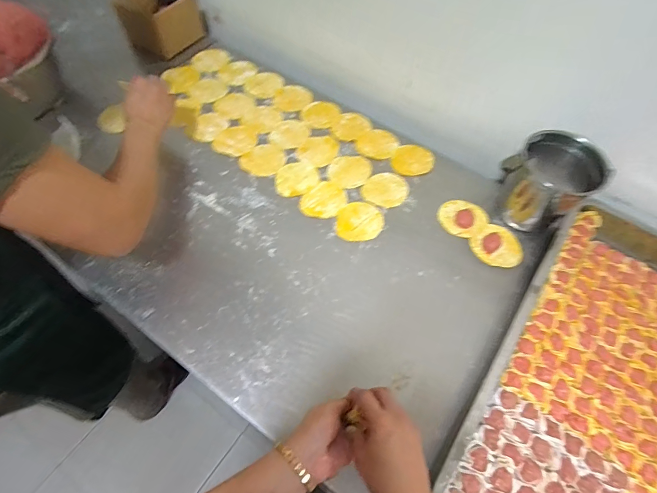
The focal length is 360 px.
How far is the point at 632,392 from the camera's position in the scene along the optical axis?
1.640ft

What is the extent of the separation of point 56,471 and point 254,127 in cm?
109.0

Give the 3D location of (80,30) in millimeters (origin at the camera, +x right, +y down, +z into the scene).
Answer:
(-558, -486, 821)

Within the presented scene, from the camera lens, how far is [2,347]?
0.456 metres

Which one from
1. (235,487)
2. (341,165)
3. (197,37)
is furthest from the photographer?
(197,37)

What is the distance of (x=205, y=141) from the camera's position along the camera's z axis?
70.5 centimetres

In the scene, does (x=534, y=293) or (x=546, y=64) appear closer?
(x=534, y=293)

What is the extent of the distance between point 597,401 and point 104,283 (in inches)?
28.34

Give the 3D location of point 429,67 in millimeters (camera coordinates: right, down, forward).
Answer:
(211, -374, 761)

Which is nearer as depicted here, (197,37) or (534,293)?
(534,293)

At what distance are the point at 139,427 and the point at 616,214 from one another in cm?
129.1

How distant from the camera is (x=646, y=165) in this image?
635 millimetres

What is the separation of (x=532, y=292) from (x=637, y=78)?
42.4 centimetres

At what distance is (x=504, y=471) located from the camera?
17.31 inches

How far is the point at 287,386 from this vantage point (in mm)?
510

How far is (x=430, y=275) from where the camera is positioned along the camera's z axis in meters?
0.600

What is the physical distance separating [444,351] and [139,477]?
3.201 feet

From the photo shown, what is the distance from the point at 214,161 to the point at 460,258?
18.94 inches

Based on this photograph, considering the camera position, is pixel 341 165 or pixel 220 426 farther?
pixel 220 426

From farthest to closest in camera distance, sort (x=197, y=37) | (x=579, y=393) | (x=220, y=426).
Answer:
(x=220, y=426) > (x=197, y=37) > (x=579, y=393)

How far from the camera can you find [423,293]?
23.01 inches

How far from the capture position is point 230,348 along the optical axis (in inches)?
20.85

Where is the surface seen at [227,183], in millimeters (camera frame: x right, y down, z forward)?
(-185, -114, 667)
